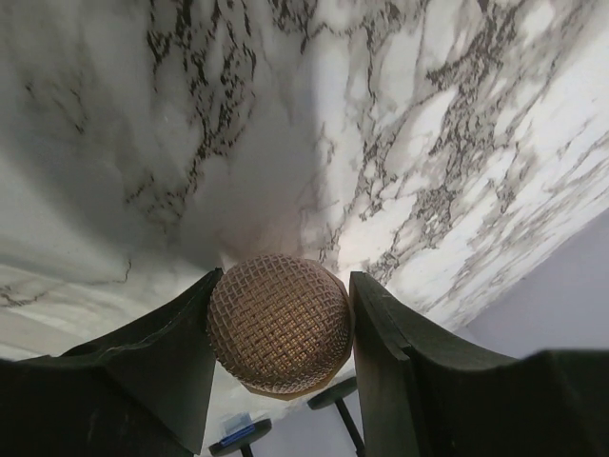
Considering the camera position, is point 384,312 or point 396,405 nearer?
point 396,405

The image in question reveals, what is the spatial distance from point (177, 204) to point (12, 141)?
0.043 m

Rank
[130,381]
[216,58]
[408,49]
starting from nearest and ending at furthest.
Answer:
[130,381], [216,58], [408,49]

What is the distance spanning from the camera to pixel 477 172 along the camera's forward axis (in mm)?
186

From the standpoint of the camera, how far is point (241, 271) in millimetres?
119

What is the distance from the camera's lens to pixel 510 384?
0.038 m

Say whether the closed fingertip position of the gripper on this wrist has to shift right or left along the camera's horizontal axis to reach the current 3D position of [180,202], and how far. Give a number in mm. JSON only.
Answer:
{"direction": "left", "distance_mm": 31}

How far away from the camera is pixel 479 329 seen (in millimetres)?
820

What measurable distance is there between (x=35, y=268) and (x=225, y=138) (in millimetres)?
67

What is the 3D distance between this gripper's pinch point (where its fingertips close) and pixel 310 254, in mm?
32

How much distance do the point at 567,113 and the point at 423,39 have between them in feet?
0.394

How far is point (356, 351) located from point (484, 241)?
0.226m

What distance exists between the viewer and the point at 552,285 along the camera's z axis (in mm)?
573

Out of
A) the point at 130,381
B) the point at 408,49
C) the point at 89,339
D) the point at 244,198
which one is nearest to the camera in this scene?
the point at 130,381

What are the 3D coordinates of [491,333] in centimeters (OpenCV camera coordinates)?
(39.1, 21.3, 78.3)

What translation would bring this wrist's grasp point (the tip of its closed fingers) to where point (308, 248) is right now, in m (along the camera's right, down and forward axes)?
(0.007, -0.011, 0.024)

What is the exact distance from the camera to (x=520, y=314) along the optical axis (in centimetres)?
67.0

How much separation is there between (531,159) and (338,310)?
0.156 m

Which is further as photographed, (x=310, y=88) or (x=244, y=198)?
(x=244, y=198)

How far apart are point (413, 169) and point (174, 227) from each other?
9.7 centimetres

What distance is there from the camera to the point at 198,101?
8.6 centimetres

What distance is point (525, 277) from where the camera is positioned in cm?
61.6

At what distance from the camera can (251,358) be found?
10.6 centimetres

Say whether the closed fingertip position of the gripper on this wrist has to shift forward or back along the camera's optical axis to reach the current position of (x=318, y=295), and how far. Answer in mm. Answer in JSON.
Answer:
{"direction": "back", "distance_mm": 36}

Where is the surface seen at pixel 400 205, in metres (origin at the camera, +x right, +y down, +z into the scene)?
(0.044, -0.013, 0.177)

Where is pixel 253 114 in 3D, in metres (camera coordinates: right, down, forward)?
(-0.014, -0.030, 0.096)

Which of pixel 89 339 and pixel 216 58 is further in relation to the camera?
pixel 89 339
